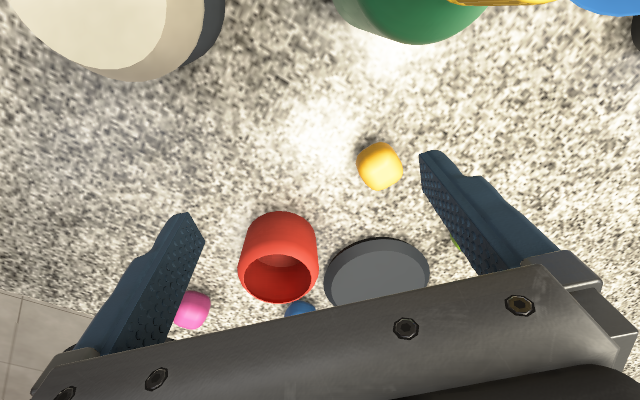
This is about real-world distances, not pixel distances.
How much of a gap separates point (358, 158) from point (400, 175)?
0.036 metres

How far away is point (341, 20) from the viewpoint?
0.736ft

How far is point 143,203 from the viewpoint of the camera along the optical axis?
0.291 metres

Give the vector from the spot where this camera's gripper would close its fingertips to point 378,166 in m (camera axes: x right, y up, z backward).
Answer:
(0.053, 0.026, -0.093)

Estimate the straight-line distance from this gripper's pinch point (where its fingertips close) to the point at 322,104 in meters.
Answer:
0.125

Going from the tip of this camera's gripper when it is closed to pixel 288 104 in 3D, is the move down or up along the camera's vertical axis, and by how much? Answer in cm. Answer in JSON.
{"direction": "up", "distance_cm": 7.6}

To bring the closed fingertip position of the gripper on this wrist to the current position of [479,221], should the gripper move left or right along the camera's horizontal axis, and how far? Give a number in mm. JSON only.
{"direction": "right", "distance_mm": 56}

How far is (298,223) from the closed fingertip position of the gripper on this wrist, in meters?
0.142

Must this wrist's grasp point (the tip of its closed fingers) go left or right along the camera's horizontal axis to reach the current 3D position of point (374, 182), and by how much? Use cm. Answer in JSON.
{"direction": "right", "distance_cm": 5.1}

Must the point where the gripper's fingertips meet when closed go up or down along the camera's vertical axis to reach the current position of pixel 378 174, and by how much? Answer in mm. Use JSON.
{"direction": "up", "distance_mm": 20}

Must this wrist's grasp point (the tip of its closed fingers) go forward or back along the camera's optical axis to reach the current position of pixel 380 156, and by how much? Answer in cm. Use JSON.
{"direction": "forward", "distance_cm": 9.2}

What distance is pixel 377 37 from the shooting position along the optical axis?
0.231 meters

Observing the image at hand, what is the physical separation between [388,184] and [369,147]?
0.112 ft

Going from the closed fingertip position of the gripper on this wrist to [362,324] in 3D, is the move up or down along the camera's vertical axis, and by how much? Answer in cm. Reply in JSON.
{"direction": "down", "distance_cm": 2.4}

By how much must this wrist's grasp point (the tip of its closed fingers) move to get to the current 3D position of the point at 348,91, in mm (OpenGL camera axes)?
(29, 85, -95)

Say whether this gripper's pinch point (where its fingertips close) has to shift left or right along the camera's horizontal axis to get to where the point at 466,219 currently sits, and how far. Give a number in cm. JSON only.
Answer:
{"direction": "right", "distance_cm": 5.4}

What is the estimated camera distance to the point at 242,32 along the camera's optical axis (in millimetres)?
225

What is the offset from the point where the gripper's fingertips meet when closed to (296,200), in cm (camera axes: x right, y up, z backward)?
(-1.5, 0.0, -14.3)

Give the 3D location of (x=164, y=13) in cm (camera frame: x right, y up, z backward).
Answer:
(-7.2, 8.6, -14.7)

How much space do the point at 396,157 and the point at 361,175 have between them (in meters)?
0.031
